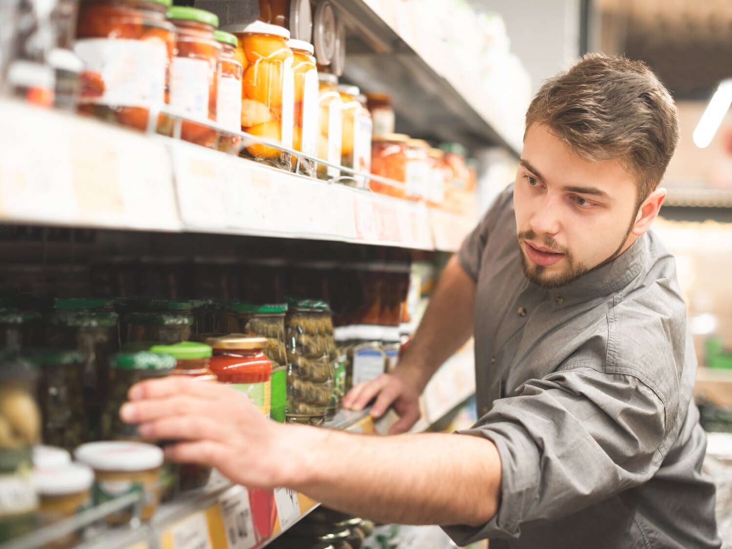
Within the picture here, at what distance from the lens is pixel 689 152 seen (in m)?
6.80

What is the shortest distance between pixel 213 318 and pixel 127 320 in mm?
303

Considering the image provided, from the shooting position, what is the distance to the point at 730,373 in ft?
19.8

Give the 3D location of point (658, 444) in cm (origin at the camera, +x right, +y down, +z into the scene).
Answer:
(52, 30, 133)

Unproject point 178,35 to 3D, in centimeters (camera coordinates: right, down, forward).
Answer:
(-24, -31, 96)

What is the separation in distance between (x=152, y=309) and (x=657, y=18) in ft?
19.1

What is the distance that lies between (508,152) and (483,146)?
6.9 inches

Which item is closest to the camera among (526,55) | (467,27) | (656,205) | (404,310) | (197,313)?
(197,313)

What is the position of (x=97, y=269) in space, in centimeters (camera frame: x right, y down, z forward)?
(-62, -1, 175)

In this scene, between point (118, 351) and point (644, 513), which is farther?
point (644, 513)

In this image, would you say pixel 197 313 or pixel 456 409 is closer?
pixel 197 313

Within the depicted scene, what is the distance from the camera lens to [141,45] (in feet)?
2.70

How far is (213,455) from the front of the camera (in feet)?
2.74

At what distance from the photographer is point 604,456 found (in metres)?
1.20

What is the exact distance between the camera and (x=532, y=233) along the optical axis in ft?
4.81

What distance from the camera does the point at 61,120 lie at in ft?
2.14

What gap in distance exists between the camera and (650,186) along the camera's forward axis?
4.80 ft

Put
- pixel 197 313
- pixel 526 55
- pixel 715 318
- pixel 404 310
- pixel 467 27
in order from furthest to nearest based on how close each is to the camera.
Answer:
1. pixel 715 318
2. pixel 526 55
3. pixel 467 27
4. pixel 404 310
5. pixel 197 313

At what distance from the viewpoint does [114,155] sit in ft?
2.35

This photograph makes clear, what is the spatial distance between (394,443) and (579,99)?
751 mm

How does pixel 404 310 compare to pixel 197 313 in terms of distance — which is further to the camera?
pixel 404 310

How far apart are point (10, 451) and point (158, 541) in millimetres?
192

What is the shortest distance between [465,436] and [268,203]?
0.44 meters
